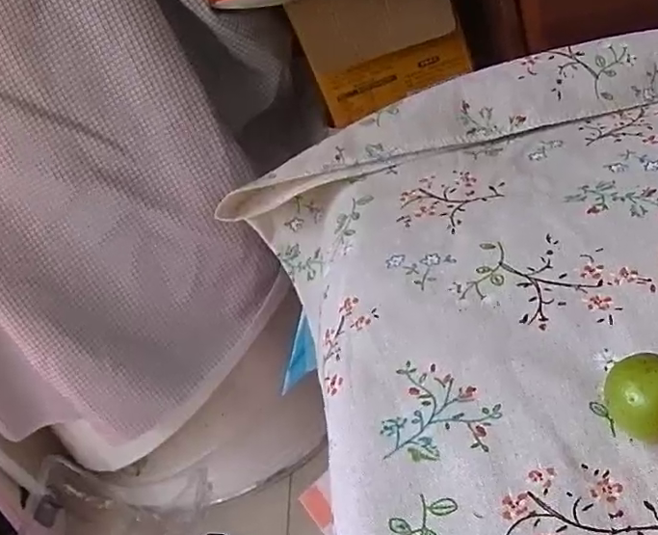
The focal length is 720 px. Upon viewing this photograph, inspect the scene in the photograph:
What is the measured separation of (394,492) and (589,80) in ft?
0.89

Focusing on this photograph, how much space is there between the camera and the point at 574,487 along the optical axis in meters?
0.22

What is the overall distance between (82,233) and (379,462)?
349mm

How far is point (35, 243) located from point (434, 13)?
1.153 feet

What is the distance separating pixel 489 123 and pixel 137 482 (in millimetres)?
505

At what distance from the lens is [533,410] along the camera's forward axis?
0.25m

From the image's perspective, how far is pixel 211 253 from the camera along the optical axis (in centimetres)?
56.8

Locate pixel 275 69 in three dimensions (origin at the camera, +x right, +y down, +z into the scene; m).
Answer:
(-0.047, -0.158, 0.566)

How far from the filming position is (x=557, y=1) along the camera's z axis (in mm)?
413

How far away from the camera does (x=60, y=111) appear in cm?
48.3

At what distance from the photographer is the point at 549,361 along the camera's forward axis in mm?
268

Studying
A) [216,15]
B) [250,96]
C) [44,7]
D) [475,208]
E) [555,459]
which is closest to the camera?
[555,459]

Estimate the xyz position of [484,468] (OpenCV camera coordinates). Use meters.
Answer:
(0.054, 0.070, 0.242)

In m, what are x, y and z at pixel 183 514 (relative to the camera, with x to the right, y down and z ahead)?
(-0.150, 0.235, 0.671)

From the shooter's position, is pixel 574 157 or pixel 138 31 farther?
pixel 138 31

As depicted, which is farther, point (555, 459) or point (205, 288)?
point (205, 288)

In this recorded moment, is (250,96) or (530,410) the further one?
(250,96)

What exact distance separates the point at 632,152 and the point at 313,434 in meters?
0.43

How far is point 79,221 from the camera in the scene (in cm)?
52.1

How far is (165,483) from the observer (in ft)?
2.24

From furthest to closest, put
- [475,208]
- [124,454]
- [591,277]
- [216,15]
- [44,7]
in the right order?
[124,454] → [216,15] → [44,7] → [475,208] → [591,277]

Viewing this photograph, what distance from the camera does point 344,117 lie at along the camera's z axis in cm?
61.6

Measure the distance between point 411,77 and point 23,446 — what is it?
510 mm
